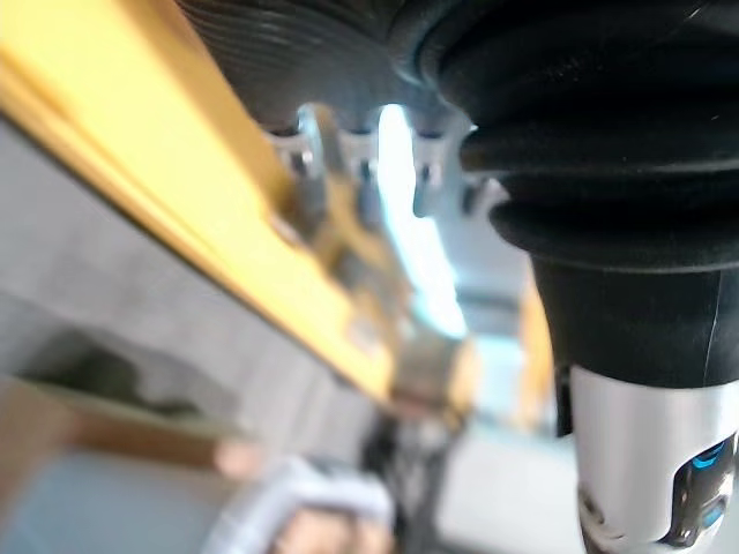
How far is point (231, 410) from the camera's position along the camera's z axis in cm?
89.3

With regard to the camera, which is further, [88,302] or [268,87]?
[88,302]

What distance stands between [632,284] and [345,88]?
0.08 meters

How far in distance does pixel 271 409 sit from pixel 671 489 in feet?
3.62

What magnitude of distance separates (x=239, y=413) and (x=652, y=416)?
1.00m

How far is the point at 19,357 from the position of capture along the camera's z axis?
0.48 m

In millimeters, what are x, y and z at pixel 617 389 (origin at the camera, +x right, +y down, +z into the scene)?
(47, 20, 70)

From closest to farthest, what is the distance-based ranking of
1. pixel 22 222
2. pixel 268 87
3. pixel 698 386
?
pixel 698 386
pixel 268 87
pixel 22 222

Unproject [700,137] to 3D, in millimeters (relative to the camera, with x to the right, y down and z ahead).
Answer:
(41, -19, 44)

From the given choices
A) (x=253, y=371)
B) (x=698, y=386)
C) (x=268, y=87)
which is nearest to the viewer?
(x=698, y=386)

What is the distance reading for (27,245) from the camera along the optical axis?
0.47 meters

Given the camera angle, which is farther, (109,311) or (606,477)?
(109,311)

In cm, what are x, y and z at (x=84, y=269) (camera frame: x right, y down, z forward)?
(-45.6, -2.7, 54.4)

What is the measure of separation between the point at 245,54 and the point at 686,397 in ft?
0.37

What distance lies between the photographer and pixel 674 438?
6.6 centimetres

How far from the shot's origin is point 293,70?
0.271 feet

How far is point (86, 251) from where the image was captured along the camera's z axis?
54.1cm

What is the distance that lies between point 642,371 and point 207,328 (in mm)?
836

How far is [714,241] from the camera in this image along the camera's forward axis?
0.05 meters

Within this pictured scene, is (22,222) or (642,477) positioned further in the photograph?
(22,222)

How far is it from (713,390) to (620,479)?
0.03 m

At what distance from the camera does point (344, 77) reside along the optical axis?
0.08m

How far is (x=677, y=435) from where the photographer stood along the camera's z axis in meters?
0.07
